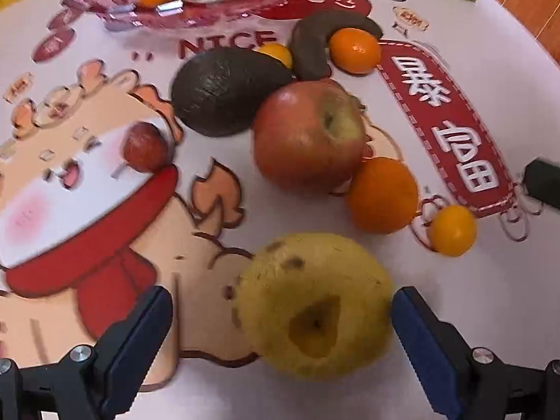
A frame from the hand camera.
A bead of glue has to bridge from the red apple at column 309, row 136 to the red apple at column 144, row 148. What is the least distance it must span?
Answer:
5.5cm
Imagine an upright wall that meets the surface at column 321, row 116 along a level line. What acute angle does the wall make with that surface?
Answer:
66°
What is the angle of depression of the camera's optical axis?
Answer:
65°
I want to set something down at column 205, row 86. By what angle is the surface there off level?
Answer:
31°
